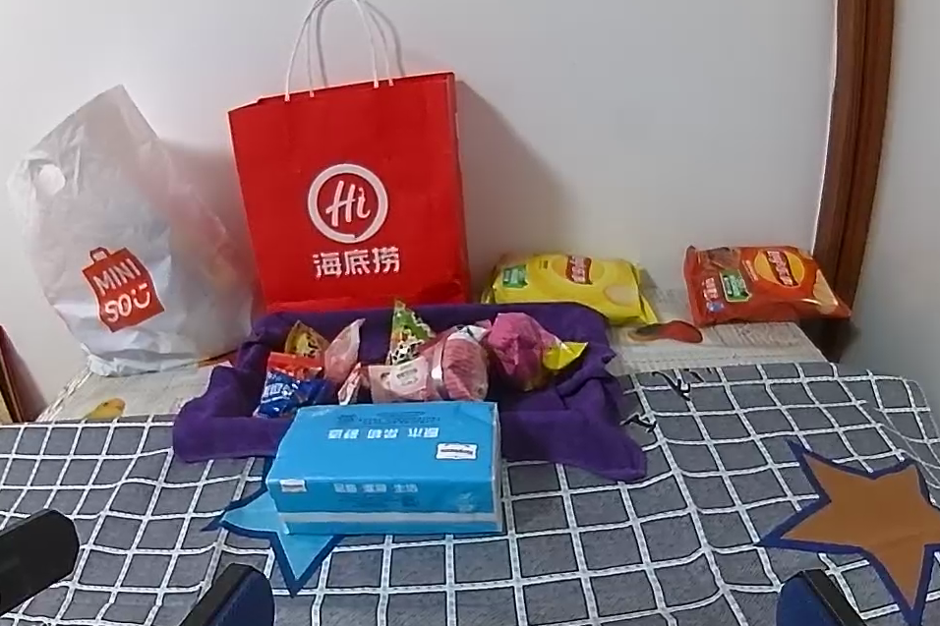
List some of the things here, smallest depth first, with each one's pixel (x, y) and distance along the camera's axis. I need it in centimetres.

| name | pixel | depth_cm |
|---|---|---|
| blue tissue box | [433, 467] | 38.1 |
| purple towel | [575, 420] | 45.5 |
| pink snack package | [353, 389] | 46.7 |
| pink snack package | [453, 366] | 46.8 |
| blue snack packet | [292, 382] | 50.0 |
| pink snack package | [516, 343] | 50.9 |
| pink snack package | [340, 357] | 52.3 |
| white plastic bag | [134, 257] | 52.6 |
| yellow chip bag | [612, 288] | 65.7 |
| orange chip bag | [779, 283] | 65.9 |

